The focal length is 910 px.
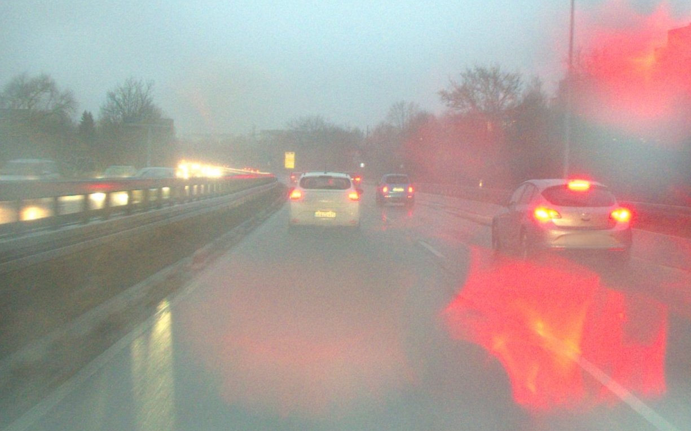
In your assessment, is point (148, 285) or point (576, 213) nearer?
point (148, 285)

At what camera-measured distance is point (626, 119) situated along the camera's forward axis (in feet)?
46.1

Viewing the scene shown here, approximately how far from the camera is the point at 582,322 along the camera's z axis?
1420cm

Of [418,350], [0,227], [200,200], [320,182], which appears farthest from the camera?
[200,200]

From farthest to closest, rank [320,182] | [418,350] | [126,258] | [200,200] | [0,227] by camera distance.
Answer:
[200,200]
[320,182]
[126,258]
[0,227]
[418,350]

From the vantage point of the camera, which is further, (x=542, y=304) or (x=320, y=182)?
(x=320, y=182)

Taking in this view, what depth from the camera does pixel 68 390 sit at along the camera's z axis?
21.3ft

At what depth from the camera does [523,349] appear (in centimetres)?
822

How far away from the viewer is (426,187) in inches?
1642

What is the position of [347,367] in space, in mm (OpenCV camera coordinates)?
(15, 1147, 7292)

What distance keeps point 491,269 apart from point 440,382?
7675mm

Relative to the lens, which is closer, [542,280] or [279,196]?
[542,280]

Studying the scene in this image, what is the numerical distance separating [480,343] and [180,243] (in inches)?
413

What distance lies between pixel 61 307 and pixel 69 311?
322mm

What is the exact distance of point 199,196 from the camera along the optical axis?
23.5m

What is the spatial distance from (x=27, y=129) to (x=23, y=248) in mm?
51815

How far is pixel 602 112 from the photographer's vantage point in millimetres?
14135

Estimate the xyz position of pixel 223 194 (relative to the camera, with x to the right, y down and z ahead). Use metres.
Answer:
(-3.84, -0.63, 28.65)

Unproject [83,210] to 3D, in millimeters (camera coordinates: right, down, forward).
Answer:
(-3639, -60, 12736)

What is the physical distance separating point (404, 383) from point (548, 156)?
27.7 ft

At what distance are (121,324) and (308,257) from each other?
11.4 metres

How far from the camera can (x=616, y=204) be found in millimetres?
14227

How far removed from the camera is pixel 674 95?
34.4m
